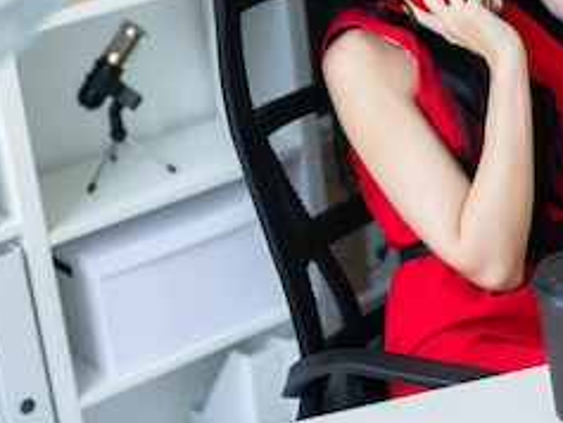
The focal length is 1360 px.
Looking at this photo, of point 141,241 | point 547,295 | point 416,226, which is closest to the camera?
point 547,295

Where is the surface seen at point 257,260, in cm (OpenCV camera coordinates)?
(-4, 9, 249)

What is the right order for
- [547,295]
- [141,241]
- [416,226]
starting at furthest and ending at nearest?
1. [141,241]
2. [416,226]
3. [547,295]

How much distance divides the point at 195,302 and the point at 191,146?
317 millimetres

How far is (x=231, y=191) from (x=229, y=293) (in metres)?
0.19

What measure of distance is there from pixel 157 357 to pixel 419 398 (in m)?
1.10

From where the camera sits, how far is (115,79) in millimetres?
2287

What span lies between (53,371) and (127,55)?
1.79 feet

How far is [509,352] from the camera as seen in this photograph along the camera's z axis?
5.88 ft

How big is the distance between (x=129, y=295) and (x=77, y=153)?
36 cm

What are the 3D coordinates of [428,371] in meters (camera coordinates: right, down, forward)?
(0.16, 0.18, 1.52)

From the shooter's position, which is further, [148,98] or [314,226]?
[148,98]

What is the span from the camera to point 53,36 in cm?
247

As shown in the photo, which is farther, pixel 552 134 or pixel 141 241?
pixel 141 241

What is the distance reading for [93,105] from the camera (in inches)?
90.4

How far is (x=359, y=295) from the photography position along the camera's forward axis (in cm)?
194

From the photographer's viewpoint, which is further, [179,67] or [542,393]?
[179,67]

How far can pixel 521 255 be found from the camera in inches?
68.6

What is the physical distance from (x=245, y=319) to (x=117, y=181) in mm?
351

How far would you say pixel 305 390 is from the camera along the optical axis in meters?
1.69

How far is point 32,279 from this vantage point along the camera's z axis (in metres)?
2.23

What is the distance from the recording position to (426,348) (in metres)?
1.82

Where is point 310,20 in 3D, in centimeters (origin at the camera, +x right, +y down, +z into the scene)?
(5, -33, 233)
